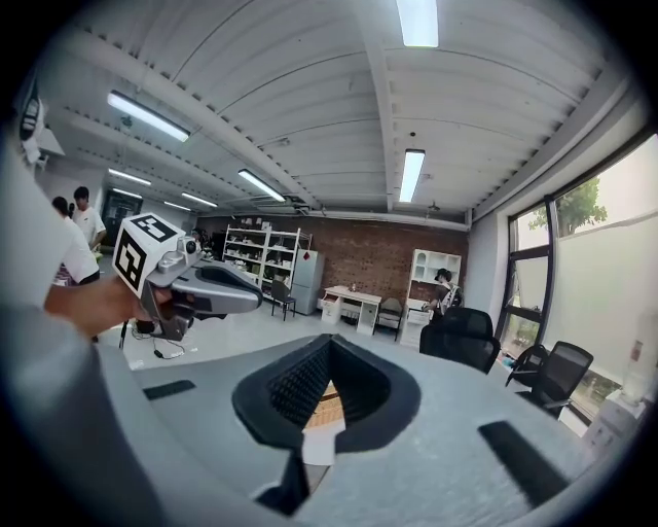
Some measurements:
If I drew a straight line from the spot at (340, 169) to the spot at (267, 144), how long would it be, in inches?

Close to 49.9 in.

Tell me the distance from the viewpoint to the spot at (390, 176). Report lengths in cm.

The depth is 209.1 cm.

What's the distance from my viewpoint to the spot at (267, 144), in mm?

It's roughly 1981 mm from the lens.

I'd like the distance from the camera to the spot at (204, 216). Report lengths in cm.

About 572.8 cm.

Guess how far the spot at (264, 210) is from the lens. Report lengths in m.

That's 4.746 m.

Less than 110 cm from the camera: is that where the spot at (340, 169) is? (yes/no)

No.

